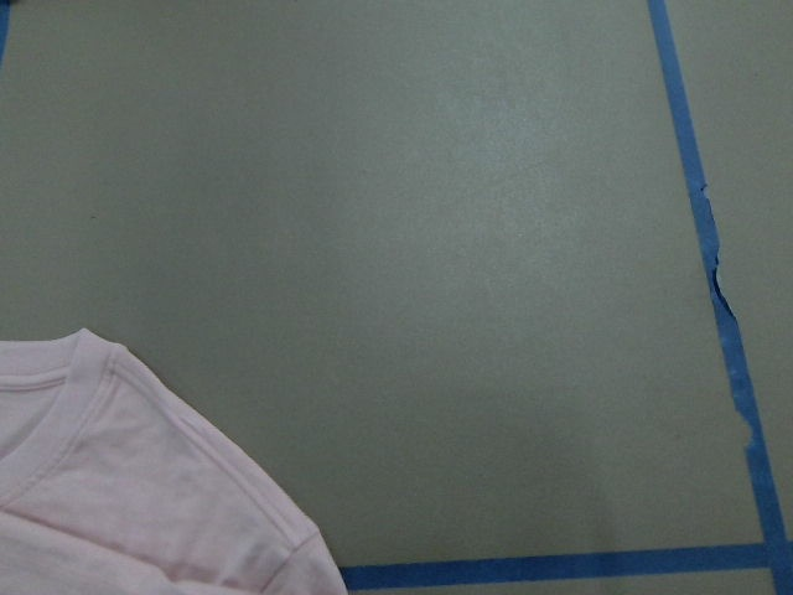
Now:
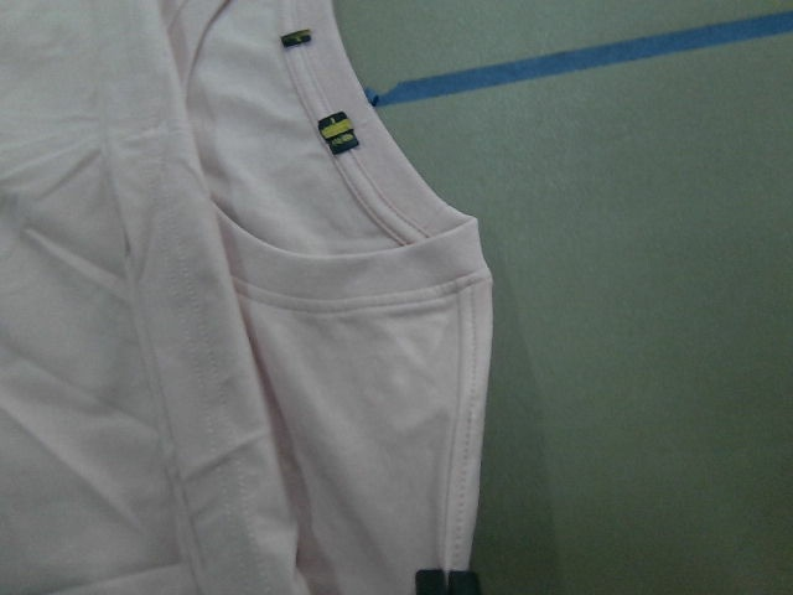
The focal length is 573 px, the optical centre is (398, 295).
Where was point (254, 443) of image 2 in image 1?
out of view
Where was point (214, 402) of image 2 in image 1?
out of view
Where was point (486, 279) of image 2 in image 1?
out of view
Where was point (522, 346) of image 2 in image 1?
out of view
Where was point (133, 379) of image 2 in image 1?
out of view
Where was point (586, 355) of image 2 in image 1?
out of view
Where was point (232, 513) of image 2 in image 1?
out of view
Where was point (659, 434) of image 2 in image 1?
out of view
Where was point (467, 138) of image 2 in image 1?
out of view
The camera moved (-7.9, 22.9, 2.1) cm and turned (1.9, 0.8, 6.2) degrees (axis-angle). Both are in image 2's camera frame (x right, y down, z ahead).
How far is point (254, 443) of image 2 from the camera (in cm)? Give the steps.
In image 1: out of view, so can't triangulate
Estimated depth ≈ 18.5 cm
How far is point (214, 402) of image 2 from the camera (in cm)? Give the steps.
In image 1: out of view, so can't triangulate
Estimated depth ≈ 19.0 cm
